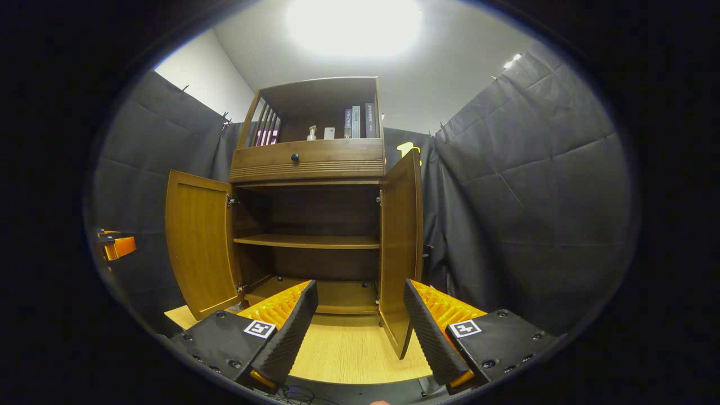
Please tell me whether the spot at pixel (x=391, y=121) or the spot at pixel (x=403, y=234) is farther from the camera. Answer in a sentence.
I'd go with the spot at pixel (x=391, y=121).

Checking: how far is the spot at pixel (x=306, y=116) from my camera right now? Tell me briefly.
Maybe 87.2 centimetres.

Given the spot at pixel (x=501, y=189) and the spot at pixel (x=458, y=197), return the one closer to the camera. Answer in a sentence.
The spot at pixel (x=501, y=189) is closer to the camera.

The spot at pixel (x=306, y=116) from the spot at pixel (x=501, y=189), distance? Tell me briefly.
About 109.9 centimetres, straight-line.

